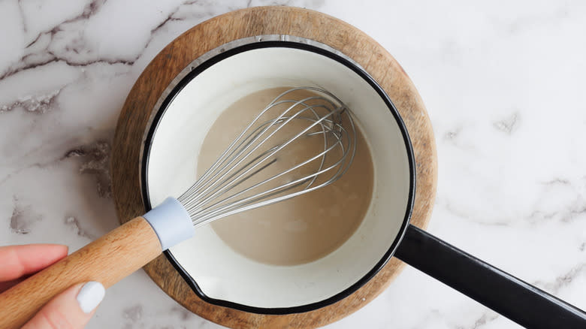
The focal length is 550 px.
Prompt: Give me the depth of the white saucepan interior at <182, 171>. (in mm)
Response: I'd say 346 millimeters.

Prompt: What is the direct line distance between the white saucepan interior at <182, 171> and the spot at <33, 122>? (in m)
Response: About 0.118 meters.

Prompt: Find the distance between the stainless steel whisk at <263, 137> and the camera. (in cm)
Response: Close to 35.4 centimeters.

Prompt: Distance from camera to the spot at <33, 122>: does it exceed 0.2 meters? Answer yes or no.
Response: Yes

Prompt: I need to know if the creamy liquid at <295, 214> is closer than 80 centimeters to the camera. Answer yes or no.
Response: Yes

